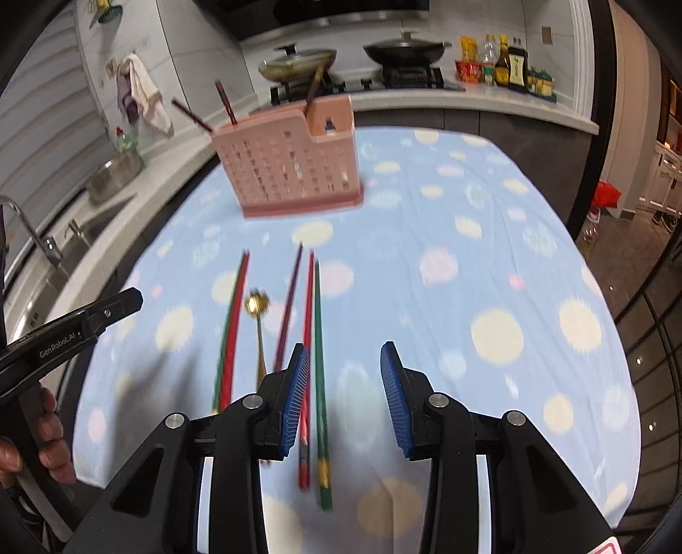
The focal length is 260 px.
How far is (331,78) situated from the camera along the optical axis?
98.8cm

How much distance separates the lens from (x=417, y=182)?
1.212 ft

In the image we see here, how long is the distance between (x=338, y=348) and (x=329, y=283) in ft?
0.244

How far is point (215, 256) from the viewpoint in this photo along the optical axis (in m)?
0.330

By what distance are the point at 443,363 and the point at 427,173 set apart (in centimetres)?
31.5

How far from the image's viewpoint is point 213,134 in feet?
0.898

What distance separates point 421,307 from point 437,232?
4.27 inches

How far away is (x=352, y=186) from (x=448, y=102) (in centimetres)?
57.3

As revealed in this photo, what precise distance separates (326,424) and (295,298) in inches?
5.04

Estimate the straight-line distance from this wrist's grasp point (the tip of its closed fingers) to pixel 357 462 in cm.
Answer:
9.3

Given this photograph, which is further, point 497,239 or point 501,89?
point 501,89

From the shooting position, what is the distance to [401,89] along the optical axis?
0.670m

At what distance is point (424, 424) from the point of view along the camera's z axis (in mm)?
69

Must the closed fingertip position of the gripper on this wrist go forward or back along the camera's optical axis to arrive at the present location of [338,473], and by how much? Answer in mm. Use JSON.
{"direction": "forward", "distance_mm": 24}

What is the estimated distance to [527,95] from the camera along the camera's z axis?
67.0 cm

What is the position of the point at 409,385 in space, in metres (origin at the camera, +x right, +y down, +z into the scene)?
(0.024, 0.035, 0.087)

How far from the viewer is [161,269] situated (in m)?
0.336

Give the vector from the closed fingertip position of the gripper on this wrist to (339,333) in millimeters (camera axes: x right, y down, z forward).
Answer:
(-4, 5, 100)

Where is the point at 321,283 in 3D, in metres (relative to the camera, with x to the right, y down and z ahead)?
(-0.022, -0.003, 0.270)

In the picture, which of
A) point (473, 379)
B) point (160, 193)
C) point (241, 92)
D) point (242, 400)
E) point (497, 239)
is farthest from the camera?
point (241, 92)

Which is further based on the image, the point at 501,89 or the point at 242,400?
the point at 501,89

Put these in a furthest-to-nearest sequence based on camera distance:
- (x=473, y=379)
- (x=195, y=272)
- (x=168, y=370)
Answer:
1. (x=195, y=272)
2. (x=168, y=370)
3. (x=473, y=379)

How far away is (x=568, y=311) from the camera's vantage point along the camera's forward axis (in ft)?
0.643

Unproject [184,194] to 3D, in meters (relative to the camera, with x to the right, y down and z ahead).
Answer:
(-0.387, -0.225, 0.537)

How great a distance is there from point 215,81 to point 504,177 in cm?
109.5

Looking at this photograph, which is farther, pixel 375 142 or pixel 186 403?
pixel 375 142

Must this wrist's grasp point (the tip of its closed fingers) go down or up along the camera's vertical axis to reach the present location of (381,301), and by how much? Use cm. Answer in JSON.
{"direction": "up", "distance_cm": 2.3}
